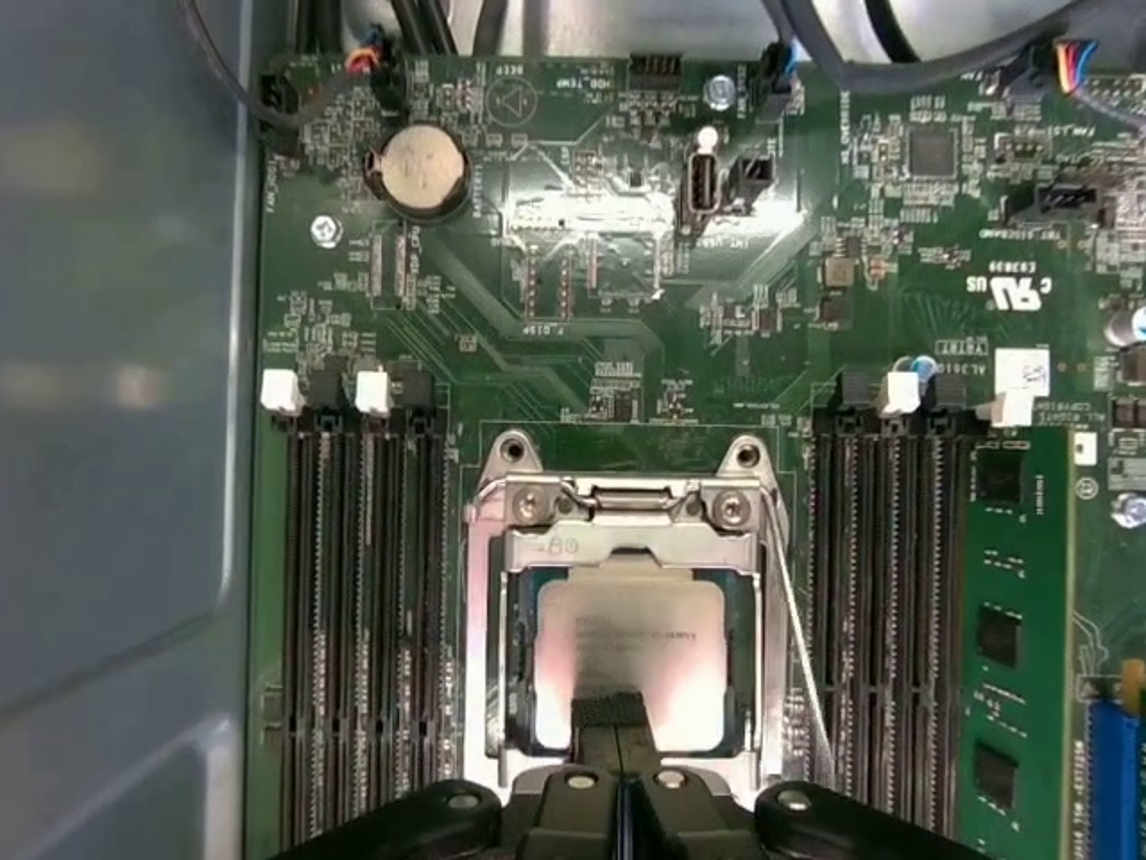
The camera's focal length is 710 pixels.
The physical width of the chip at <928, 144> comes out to 1.1 cm.
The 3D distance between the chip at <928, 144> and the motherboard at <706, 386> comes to 8.0 cm.
